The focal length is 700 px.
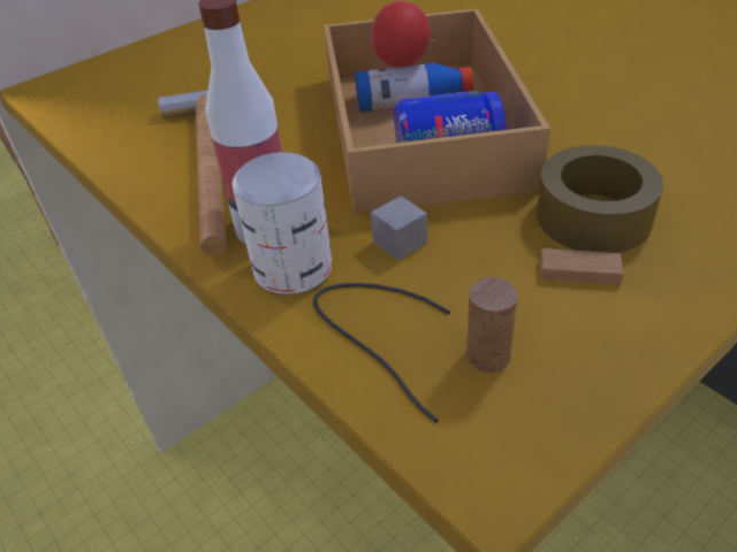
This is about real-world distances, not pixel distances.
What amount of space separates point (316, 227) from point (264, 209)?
0.05 m

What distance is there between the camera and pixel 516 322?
598 millimetres

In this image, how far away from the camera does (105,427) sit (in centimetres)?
163.3

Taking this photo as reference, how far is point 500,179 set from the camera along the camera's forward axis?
0.72m

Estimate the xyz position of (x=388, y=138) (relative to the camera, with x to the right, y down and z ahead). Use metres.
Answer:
(0.024, -0.161, 0.820)

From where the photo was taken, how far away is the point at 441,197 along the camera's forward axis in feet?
2.37

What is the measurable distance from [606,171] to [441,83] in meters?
0.24

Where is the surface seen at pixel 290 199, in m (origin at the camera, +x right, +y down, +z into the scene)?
(-0.063, -0.062, 0.569)

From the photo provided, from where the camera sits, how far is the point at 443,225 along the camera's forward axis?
0.70 m

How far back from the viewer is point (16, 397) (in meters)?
1.72

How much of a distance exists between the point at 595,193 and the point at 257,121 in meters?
0.35

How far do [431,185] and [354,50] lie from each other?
298mm

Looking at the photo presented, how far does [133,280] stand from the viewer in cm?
128.6

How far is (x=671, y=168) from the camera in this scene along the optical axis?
2.448ft

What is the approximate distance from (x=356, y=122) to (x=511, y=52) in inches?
10.80

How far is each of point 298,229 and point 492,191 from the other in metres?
0.24

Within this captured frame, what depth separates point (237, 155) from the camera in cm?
62.3

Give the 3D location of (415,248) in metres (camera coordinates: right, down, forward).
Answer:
(0.045, -0.026, 0.673)
